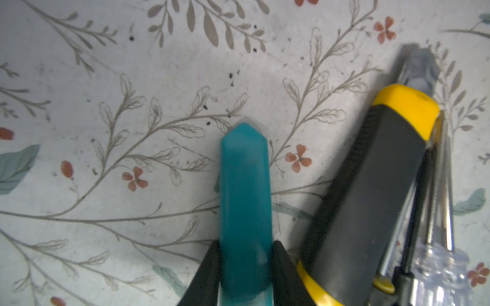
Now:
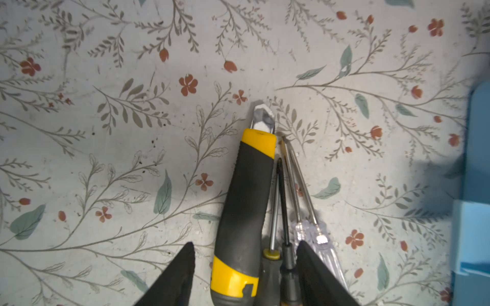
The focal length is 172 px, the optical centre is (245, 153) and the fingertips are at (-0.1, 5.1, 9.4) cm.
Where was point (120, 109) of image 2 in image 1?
[183, 4]
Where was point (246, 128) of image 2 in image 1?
[389, 84]
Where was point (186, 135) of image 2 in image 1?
[286, 77]
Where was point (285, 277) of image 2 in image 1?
out of view
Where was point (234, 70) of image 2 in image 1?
out of view
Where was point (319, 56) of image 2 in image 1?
out of view
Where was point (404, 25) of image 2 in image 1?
out of view
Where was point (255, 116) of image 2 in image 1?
[412, 67]
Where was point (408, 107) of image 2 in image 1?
out of view
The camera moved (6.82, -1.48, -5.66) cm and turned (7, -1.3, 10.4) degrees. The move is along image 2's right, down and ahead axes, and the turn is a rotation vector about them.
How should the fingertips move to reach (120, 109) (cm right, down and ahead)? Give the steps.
Match in image 1: (183, 4)
Lens distortion: small
Without the rotation = (183, 4) rotated by (-7, 1.3, -10.4) degrees = (171, 50)
Parallax in y = 50 - 109 = -59 px
Pixels from centre = 50 - 153 = -103 px
Depth = (focal length * move down - pixels from centre * move ahead) / parallax = (172 * (-1.48) - (-103) * (-5.66)) / (-59) = (-254.56 - 582.98) / (-59) = -837.54 / (-59) = 14.2 cm
Right of the camera ~ -10.3 cm
Down from the camera ~ -3.4 cm
From the fingertips = (right, down, depth) - fingertips = (-10.3, -3.4, 14.2) - (-0.1, 5.1, 9.4) = (-10.2, -8.5, 4.8) cm
Between the fingers? no
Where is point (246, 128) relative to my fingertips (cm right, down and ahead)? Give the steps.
Match in image 1: (389, 84)
Lens distortion: small
Without the rotation = (389, 84) rotated by (-7, 1.3, -10.4) degrees = (376, 82)
Parallax in x = 376 - 246 = 130 px
Pixels from centre = 376 - 245 = 131 px
Depth = (focal length * move right - pixels from centre * move ahead) / parallax = (172 * 6.82 - 131 * (-5.66)) / 130 = (1173.04 - (-741.46)) / 130 = 1914.5 / 130 = 14.7 cm
Right of the camera = (x - centre x) * depth / focal length = (246 - 245) * 14.7 / 172 = 0.1 cm
Down from the camera = (y - centre y) * depth / focal length = (128 - 153) * 14.7 / 172 = -2.1 cm
From the fingertips = (right, down, depth) - fingertips = (0.1, -2.1, 14.7) - (-0.1, 5.1, 9.4) = (0.2, -7.2, 5.3) cm
Between the fingers? no
